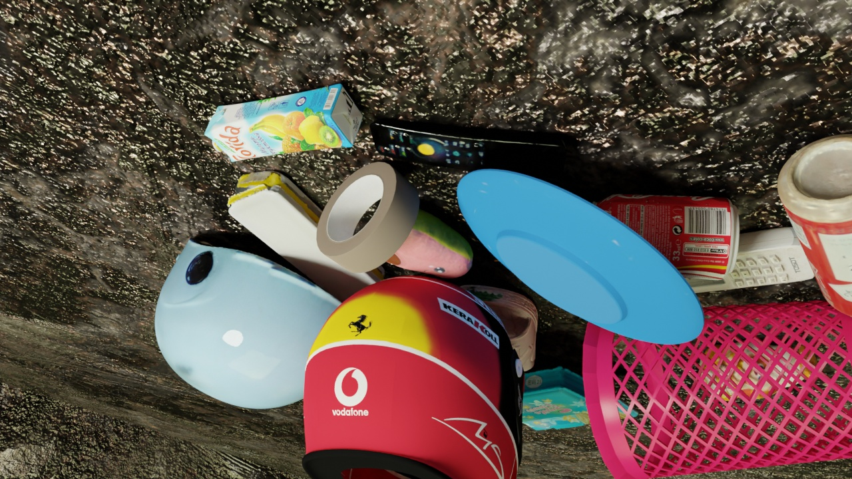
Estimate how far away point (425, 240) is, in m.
0.558
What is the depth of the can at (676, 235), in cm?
48.3
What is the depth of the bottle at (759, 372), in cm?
65.8
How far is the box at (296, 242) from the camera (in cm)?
64.4
